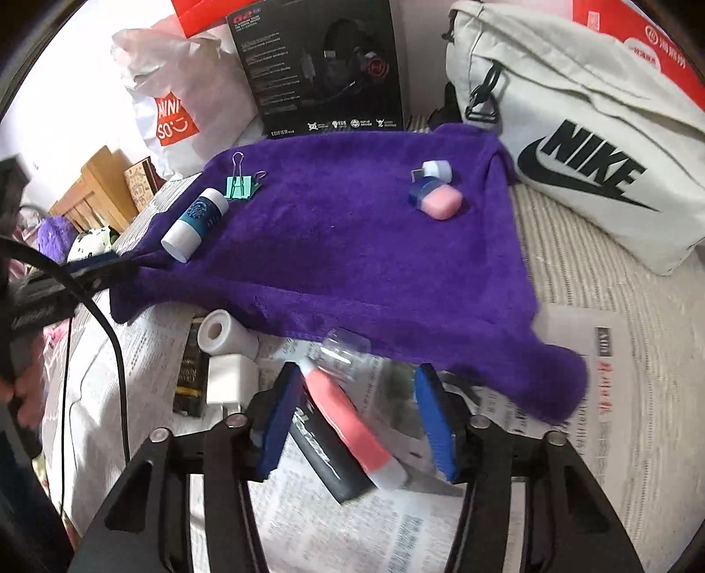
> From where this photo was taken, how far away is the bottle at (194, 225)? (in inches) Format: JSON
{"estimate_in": 8.5}
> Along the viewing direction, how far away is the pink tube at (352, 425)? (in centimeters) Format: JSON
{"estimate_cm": 12.5}
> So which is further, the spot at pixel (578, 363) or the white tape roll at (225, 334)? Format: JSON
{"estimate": "white tape roll at (225, 334)"}
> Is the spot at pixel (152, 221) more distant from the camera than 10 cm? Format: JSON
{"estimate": true}
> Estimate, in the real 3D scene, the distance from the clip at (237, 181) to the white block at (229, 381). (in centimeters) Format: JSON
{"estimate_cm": 22.7}
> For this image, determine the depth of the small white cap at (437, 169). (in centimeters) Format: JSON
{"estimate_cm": 21.1}
